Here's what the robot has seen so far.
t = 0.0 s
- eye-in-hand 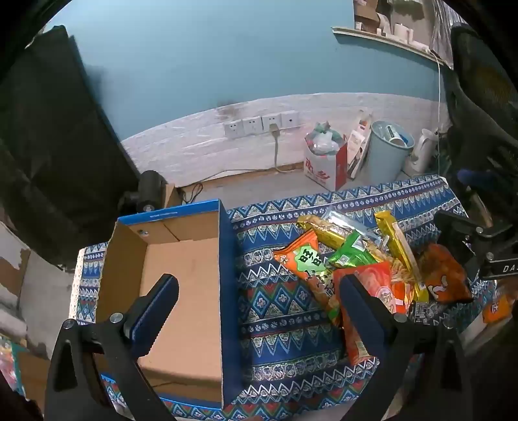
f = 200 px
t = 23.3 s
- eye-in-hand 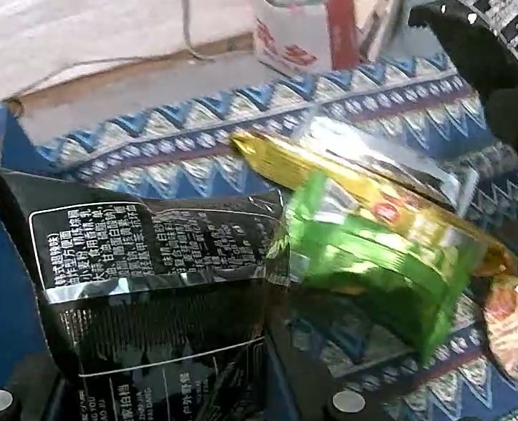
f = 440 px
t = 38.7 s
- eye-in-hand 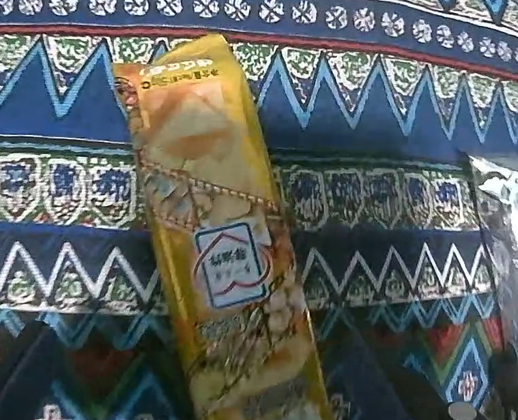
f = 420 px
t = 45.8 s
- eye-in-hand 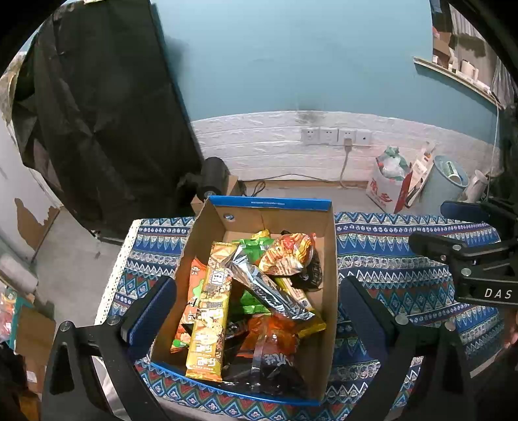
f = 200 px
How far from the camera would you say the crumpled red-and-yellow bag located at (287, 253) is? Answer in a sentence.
From where the picture was taken, the crumpled red-and-yellow bag located at (287, 253) is about 263 mm away.
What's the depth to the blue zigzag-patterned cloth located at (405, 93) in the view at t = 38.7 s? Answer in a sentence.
Looking through the camera, the blue zigzag-patterned cloth located at (405, 93) in the view at t = 38.7 s is about 177 mm away.
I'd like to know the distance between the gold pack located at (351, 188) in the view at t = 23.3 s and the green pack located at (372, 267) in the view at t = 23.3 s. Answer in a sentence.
The direct distance between the gold pack located at (351, 188) in the view at t = 23.3 s and the green pack located at (372, 267) in the view at t = 23.3 s works out to 64 mm.
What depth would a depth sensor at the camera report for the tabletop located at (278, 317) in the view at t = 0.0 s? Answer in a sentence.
The depth of the tabletop located at (278, 317) in the view at t = 0.0 s is 284 mm.
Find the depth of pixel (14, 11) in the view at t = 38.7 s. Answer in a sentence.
Pixel (14, 11) in the view at t = 38.7 s has a depth from the camera of 136 mm.
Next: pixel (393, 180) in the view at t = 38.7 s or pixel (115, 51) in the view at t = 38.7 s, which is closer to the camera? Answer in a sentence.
Of pixel (393, 180) in the view at t = 38.7 s and pixel (115, 51) in the view at t = 38.7 s, the camera is closer to pixel (115, 51) in the view at t = 38.7 s.
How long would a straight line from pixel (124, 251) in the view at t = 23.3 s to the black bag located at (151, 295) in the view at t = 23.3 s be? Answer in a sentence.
The distance separating pixel (124, 251) in the view at t = 23.3 s and the black bag located at (151, 295) in the view at t = 23.3 s is roughly 11 mm.
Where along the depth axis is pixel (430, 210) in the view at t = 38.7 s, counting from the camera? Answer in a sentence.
Measured from the camera, pixel (430, 210) in the view at t = 38.7 s is 174 mm away.
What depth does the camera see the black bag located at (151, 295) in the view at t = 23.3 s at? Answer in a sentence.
Measured from the camera, the black bag located at (151, 295) in the view at t = 23.3 s is 85 mm away.
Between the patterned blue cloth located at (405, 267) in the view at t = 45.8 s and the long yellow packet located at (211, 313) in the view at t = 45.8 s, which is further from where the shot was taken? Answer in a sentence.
Of the long yellow packet located at (211, 313) in the view at t = 45.8 s and the patterned blue cloth located at (405, 267) in the view at t = 45.8 s, the one farther from the camera is the patterned blue cloth.
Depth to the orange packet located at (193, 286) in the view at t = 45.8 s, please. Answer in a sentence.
The camera is separated from the orange packet located at (193, 286) in the view at t = 45.8 s by 277 mm.
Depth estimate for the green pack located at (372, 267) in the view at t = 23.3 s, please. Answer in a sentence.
The distance between the lens and the green pack located at (372, 267) in the view at t = 23.3 s is 237 mm.
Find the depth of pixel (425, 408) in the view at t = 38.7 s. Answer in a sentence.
Pixel (425, 408) in the view at t = 38.7 s lies at roughly 77 mm from the camera.
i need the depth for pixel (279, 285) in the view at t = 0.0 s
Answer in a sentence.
Pixel (279, 285) in the view at t = 0.0 s sits 317 mm from the camera.
